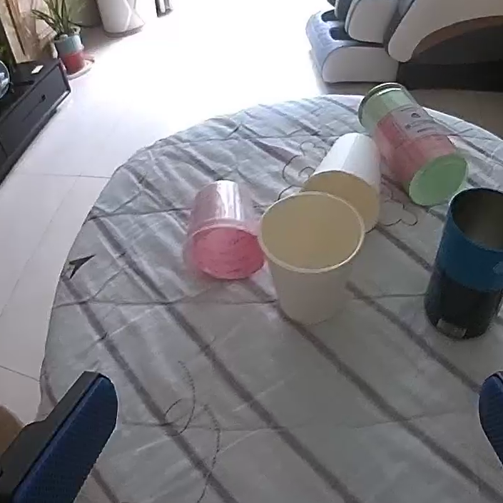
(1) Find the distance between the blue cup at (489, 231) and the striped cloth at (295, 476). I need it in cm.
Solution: 22.9 cm.
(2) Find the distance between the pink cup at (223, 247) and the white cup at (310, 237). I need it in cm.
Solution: 8.1 cm.
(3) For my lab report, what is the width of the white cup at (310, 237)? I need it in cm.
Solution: 6.8 cm.
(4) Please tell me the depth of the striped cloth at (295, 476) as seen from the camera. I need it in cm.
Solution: 27.7 cm.
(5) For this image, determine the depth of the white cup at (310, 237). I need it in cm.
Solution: 31.7 cm.
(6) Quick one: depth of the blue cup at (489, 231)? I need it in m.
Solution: 0.312 m.
